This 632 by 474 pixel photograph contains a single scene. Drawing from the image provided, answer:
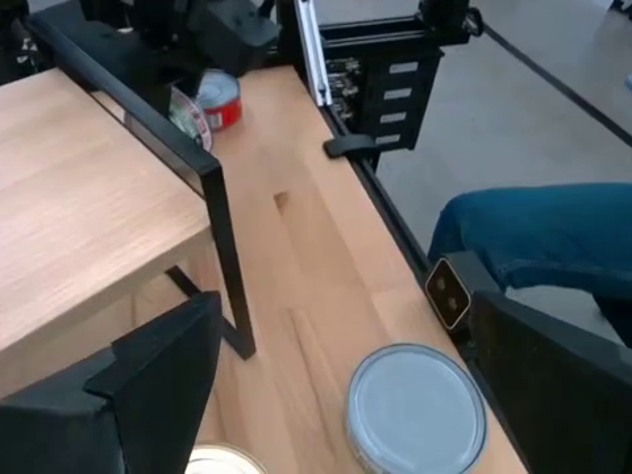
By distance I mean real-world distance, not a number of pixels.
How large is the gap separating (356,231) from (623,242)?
0.304m

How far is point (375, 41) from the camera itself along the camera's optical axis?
2.016 ft

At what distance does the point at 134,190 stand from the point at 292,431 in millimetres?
183

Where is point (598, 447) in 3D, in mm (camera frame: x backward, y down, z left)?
(-67, 33, -44)

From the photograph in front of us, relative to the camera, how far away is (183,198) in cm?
21.2

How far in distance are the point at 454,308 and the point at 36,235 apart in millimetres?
269

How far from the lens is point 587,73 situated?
88.95 inches

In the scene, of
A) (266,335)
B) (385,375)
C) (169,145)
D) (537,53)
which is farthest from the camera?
(537,53)

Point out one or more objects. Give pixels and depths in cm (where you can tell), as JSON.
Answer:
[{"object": "cream can", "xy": [227, 462]}, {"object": "grey-topped can", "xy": [416, 408], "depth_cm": 26.6}]

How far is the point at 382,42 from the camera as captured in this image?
24.28 inches

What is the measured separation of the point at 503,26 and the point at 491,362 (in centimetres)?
302.7

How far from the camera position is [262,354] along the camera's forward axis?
0.315m

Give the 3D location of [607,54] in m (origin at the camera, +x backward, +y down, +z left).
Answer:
(-2.413, -1.012, -1.616)

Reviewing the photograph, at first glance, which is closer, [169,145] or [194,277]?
[169,145]

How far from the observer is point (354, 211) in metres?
0.419

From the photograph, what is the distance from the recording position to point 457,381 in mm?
279

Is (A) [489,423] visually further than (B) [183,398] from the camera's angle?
Yes

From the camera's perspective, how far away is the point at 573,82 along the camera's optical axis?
7.178 ft
